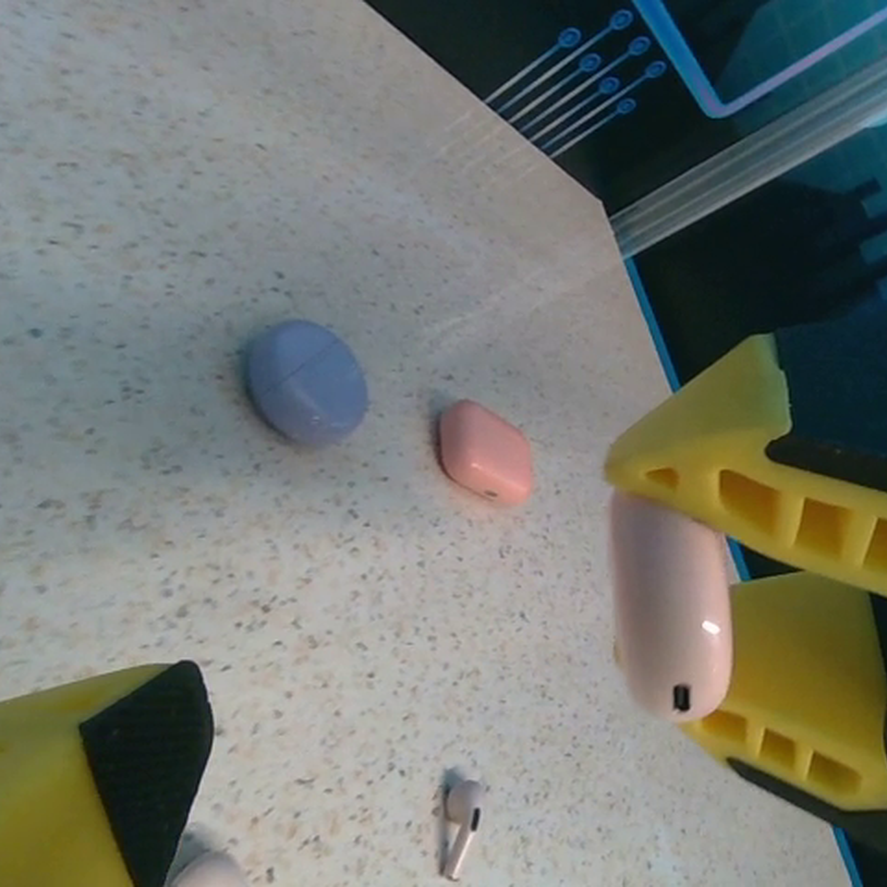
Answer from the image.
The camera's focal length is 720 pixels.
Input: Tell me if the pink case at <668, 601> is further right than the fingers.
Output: Yes
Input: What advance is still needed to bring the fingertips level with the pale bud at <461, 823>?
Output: 0.099 m
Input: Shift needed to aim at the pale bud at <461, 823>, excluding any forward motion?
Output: 0.031 m left; 0.166 m down
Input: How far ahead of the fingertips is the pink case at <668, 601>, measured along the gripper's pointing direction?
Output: 0.031 m
